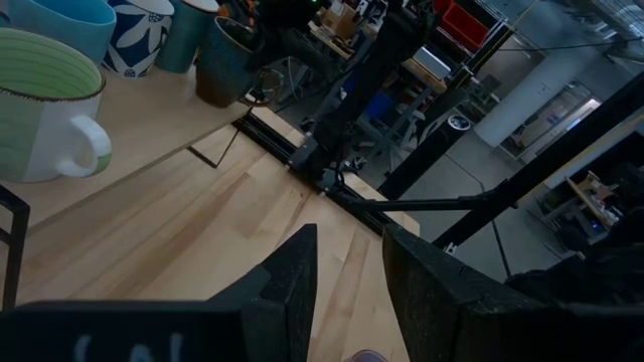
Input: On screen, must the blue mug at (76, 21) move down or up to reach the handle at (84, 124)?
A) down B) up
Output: A
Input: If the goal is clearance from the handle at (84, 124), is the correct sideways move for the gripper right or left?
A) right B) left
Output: A
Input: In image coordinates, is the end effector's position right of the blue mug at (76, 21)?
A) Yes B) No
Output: A
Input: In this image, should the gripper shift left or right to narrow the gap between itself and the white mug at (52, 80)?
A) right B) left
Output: B
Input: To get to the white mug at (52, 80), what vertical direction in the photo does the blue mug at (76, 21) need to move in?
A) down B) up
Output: A
